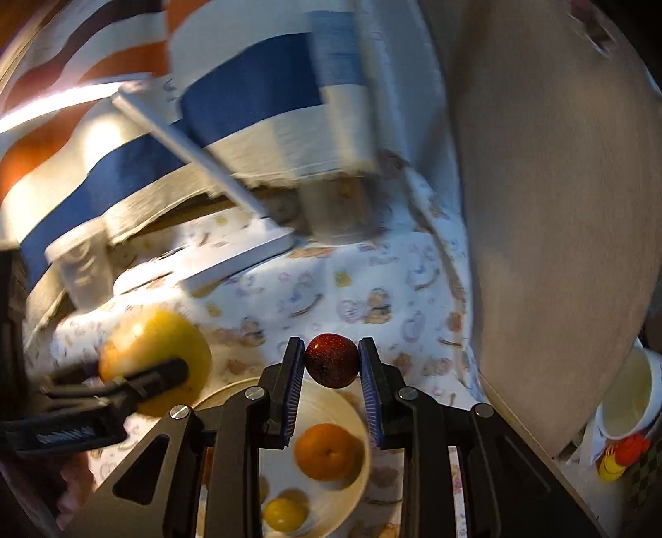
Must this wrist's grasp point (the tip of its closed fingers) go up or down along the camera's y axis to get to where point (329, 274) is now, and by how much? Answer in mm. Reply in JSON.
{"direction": "up", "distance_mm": 41}

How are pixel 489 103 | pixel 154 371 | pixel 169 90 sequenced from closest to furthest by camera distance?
pixel 154 371
pixel 489 103
pixel 169 90

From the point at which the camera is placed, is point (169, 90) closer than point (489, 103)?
No

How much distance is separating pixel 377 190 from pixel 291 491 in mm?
291

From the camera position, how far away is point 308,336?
0.855 feet

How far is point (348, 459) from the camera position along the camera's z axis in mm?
156

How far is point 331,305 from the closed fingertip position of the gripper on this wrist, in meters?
0.12

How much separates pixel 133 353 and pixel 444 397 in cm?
29.8

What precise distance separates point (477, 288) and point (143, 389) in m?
0.28

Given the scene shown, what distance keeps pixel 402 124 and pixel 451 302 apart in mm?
219

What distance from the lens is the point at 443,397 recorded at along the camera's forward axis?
0.816 feet

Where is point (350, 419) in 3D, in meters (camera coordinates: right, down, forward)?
(0.017, 0.125, 0.201)

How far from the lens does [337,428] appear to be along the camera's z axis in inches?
6.96

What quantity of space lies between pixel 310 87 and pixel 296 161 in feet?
0.19

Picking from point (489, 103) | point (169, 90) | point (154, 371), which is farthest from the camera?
point (169, 90)

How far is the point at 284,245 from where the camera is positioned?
9.98 inches

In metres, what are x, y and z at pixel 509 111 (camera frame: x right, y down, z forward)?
(0.134, -0.127, 0.124)

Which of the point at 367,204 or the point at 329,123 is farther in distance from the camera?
the point at 367,204

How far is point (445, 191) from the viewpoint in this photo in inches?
9.47

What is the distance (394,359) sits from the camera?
9.84 inches

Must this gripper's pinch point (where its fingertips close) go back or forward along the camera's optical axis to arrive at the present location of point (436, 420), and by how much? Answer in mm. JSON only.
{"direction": "back", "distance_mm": 68}

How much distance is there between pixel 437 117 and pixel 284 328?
0.911 feet

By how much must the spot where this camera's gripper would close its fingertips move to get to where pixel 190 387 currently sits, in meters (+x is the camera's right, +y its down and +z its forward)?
(-0.091, 0.032, 0.004)

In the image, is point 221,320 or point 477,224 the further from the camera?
point 221,320

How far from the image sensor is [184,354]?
0.14 metres

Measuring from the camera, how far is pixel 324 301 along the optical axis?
250mm

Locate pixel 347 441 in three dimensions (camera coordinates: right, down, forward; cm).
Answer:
(1.2, 12.4, 16.6)
